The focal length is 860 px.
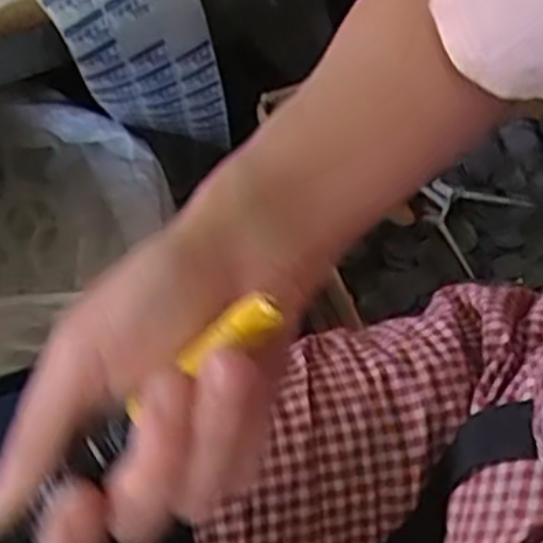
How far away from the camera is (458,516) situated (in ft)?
1.40

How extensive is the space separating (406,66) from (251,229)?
0.401ft

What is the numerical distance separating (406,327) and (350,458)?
0.10 meters

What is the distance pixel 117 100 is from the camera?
0.71m

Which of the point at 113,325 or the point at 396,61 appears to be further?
the point at 396,61

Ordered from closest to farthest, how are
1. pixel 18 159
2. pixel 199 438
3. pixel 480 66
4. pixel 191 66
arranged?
pixel 199 438 < pixel 480 66 < pixel 191 66 < pixel 18 159

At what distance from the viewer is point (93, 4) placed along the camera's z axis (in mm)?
618

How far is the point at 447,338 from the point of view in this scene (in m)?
0.50

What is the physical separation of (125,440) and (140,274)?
0.180 ft

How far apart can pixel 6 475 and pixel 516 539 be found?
0.24 meters

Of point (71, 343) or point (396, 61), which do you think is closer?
point (71, 343)

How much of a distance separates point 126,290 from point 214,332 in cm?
3.4

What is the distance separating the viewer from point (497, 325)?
1.649 ft

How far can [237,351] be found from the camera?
262 millimetres

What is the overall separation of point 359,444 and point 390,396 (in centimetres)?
3.4

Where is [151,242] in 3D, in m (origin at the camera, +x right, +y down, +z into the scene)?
(-0.040, -0.010, 0.291)

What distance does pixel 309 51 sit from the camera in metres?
0.82

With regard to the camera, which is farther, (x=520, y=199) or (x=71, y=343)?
(x=520, y=199)

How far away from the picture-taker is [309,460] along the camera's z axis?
0.44 m

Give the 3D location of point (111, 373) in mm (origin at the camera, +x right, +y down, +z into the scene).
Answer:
(-52, 33, 278)

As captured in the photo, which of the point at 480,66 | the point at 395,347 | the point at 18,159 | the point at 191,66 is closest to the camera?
the point at 480,66

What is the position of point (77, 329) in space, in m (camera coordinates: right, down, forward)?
(-0.063, 0.019, 0.280)

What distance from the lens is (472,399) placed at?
1.554ft
